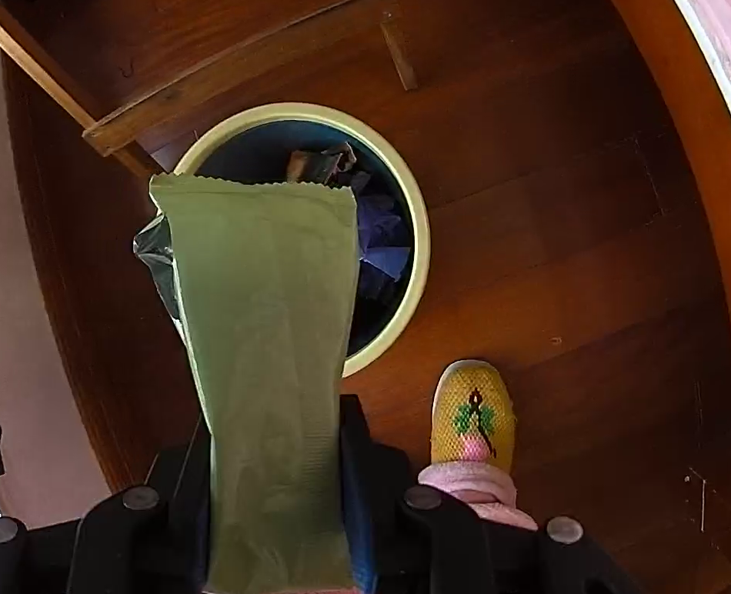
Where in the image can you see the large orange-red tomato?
No large orange-red tomato in view, so I can't say.
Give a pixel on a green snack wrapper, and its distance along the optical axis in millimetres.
[268, 352], 97 mm
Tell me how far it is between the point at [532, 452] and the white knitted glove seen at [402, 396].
I can't tell, because I don't see any white knitted glove.
